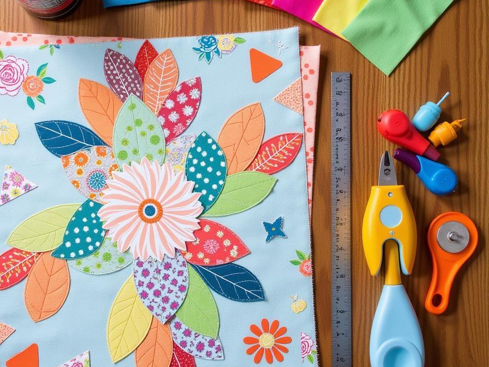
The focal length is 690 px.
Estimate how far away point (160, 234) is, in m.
0.592
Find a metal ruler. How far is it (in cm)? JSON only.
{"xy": [340, 259], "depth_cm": 59.5}
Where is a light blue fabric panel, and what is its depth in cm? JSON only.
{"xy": [104, 288], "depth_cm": 59.5}
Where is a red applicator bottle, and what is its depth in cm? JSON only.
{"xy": [404, 133], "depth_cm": 57.7}
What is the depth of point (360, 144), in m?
0.597
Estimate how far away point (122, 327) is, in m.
0.592
